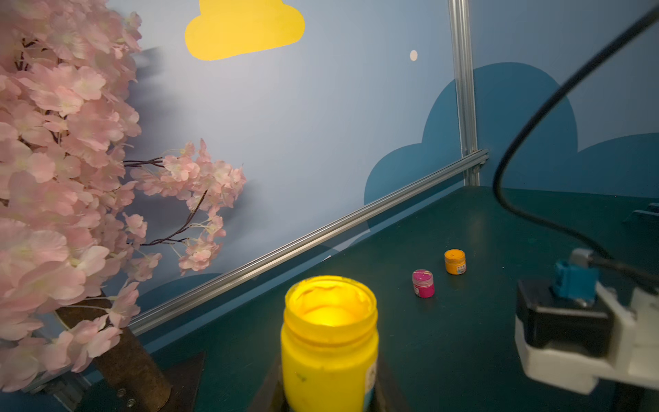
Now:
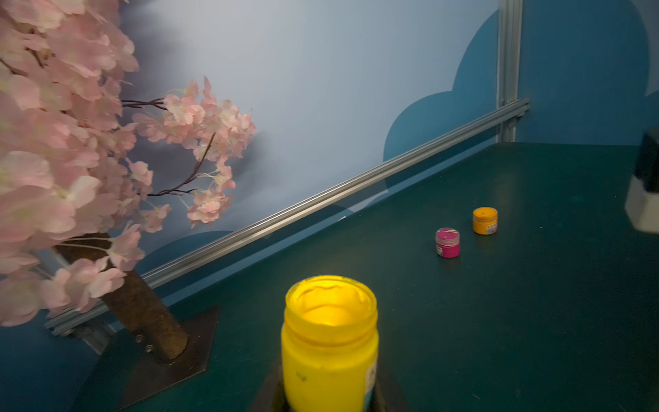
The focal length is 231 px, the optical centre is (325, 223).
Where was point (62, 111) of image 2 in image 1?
[71, 179]
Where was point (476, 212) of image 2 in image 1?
[446, 254]
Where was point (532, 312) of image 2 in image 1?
[497, 350]
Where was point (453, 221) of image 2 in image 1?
[428, 262]
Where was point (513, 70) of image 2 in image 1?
[472, 126]
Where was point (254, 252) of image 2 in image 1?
[241, 294]
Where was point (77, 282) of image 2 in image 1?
[76, 342]
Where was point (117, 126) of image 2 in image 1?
[119, 186]
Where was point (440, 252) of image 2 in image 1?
[417, 293]
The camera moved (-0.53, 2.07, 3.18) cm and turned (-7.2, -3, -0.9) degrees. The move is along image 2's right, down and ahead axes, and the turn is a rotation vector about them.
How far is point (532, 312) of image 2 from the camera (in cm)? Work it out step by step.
In image 1: (497, 350)
Lens distortion: small, but non-square pixels can throw off triangulation
Depth ~ 25.6 cm
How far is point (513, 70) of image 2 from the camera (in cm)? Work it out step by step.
In image 1: (472, 126)
Lens distortion: small, but non-square pixels can throw off triangulation
Depth ~ 59.6 cm
